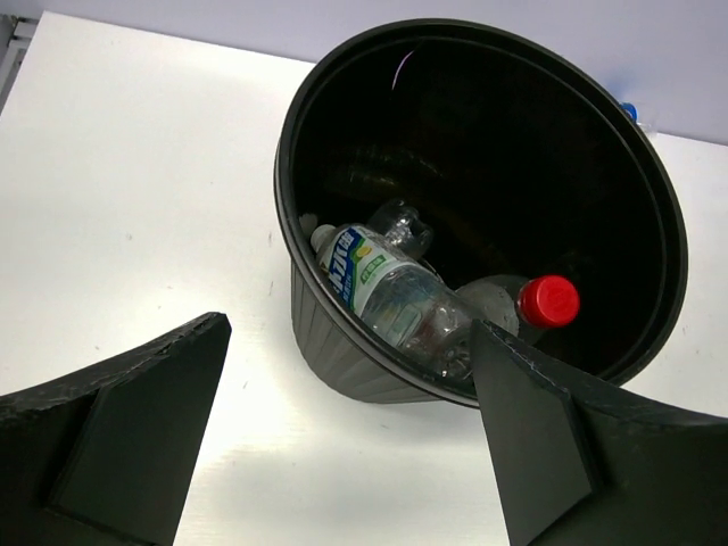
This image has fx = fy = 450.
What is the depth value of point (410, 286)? 11.7 inches
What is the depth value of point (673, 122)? 26.9 inches
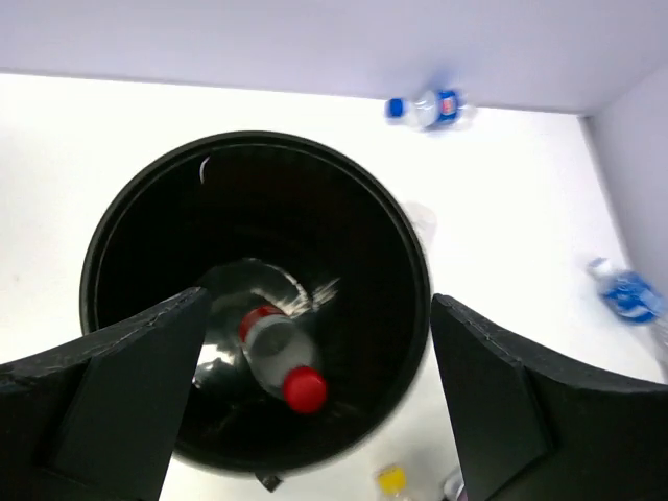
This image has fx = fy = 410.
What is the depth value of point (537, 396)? 2.8 inches
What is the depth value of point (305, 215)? 16.0 inches
